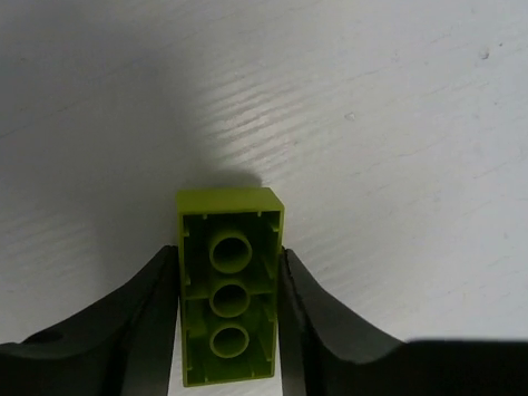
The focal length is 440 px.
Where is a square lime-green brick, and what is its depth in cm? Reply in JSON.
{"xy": [230, 225], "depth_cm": 13.2}
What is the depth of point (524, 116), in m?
0.16
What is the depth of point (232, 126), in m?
0.14
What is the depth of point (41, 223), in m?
0.14
